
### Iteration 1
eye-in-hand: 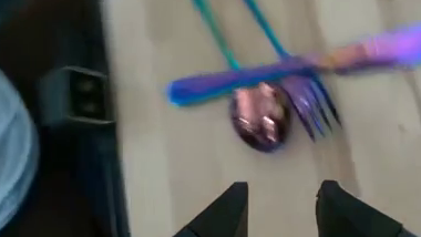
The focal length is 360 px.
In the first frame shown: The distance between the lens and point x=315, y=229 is 226 mm.

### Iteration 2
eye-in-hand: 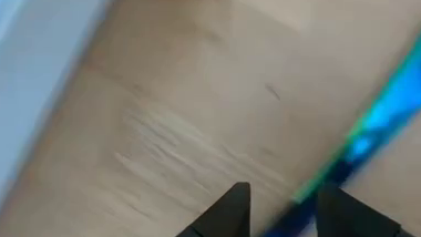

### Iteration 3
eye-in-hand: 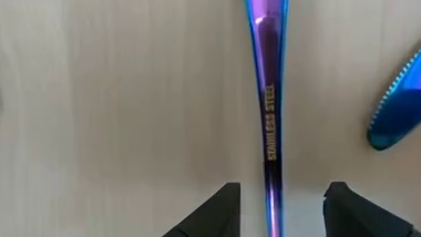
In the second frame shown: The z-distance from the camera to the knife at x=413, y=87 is 115 mm.
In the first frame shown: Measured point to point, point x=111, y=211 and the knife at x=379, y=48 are 246 mm apart.
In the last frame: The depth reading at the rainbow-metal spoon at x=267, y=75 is 104 mm.
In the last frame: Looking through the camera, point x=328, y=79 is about 106 mm away.
